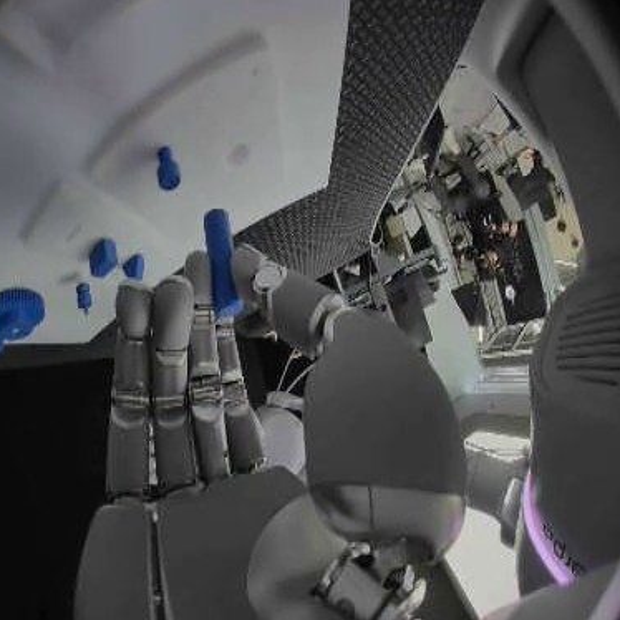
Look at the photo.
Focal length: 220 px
the depth at the spot at [143, 261]?

Roughly 16.3 centimeters

Depth reading at the spot at [363, 118]?

Roughly 17.7 centimeters

The spot at [141, 186] and the spot at [203, 194]: which of them is farther from the lens?

The spot at [203, 194]

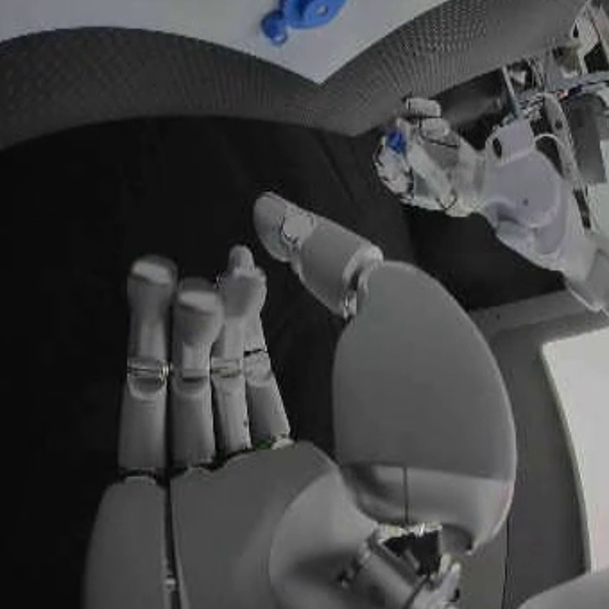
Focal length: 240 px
the depth at the spot at [391, 60]?

Roughly 30.1 centimeters

Depth reading at the spot at [108, 124]?

Roughly 16.4 centimeters

The spot at [378, 63] and the spot at [111, 205]: which of them is farther from the lens?

The spot at [378, 63]

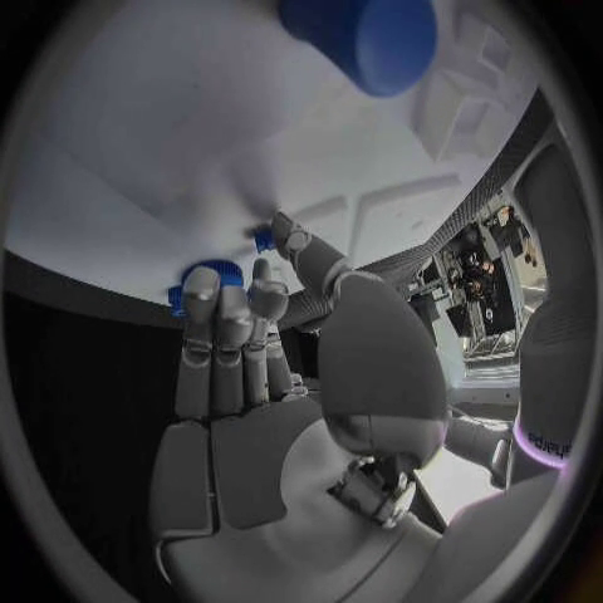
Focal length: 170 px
the depth at the spot at [280, 133]?

Roughly 6.3 centimeters

Depth reading at the spot at [161, 217]?

Roughly 7.5 centimeters

The spot at [161, 320] and the spot at [339, 214]: which of them is farther from the lens?

The spot at [161, 320]

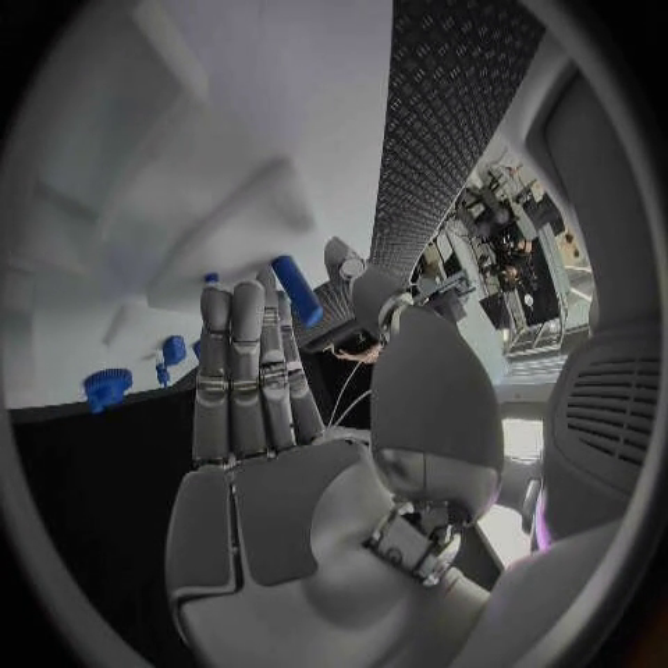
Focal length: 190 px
the depth at the spot at [299, 134]?

Roughly 6.2 centimeters

Depth reading at the spot at [414, 192]?

Roughly 14.2 centimeters

The spot at [177, 281] and the spot at [472, 233]: which of them is farther from the lens?

The spot at [472, 233]

